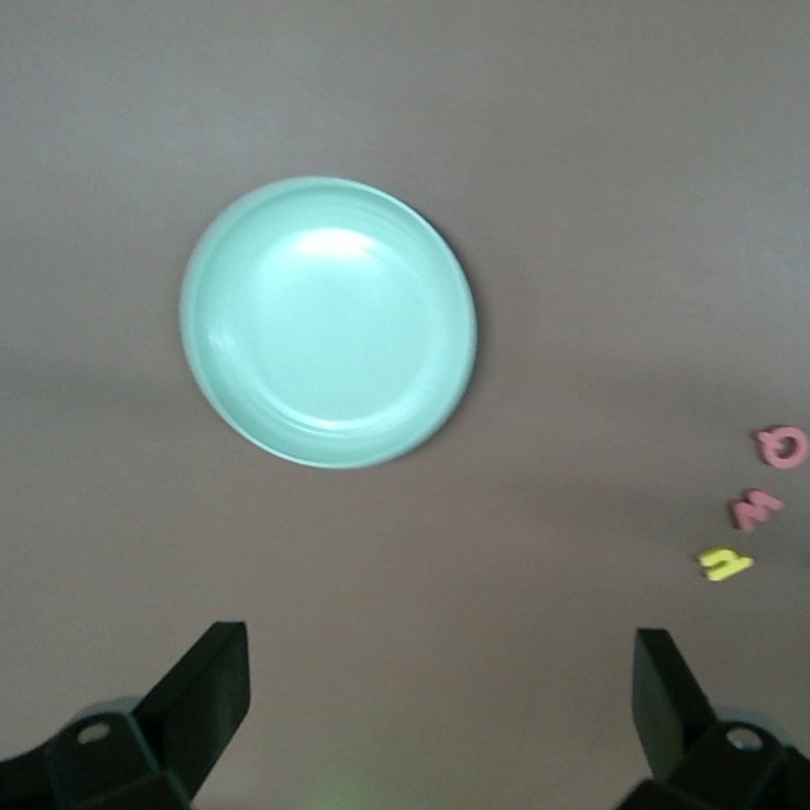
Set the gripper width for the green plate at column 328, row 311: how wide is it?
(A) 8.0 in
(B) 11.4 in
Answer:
(A)
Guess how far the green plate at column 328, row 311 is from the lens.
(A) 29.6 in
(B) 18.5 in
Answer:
(B)
